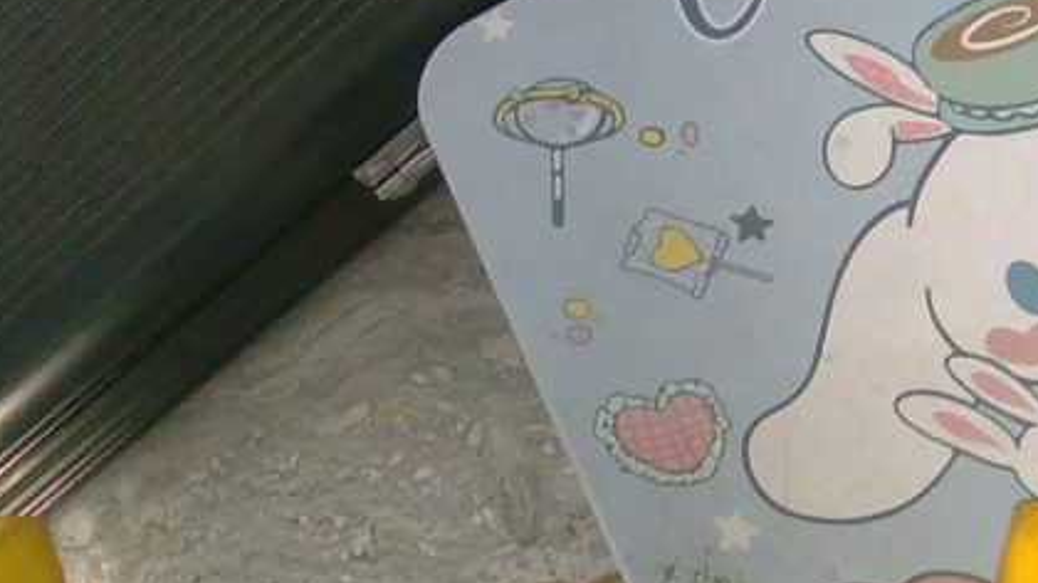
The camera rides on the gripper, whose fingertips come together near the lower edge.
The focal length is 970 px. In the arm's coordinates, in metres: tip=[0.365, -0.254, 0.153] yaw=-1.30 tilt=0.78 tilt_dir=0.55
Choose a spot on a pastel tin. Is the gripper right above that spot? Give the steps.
Pastel tin: pixel (893, 250)
Spot straight below the gripper: (623, 542)
Gap right in the picture ~ 0.043 m
Gap up in the picture ~ 0.041 m
Picture right, in the arm's axes = (cos(yaw), sin(yaw)) = (cos(-1.30), sin(-1.30)) = (0.267, -0.964)
Picture up, in the arm's axes = (-sin(yaw), cos(yaw)) = (0.964, 0.267)
Move = gap right * picture right + gap up * picture up = 0.043 * (0.267, -0.964) + 0.041 * (0.964, 0.267) = (0.051, -0.031) m
New position = tip + move = (0.365, -0.254) + (0.051, -0.031) = (0.416, -0.285) m
Distance to move = sqrt(0.051**2 + (-0.031)**2) = 0.060 m
Lined up (within 0.02 m)? 0.060 >= 0.02, so no
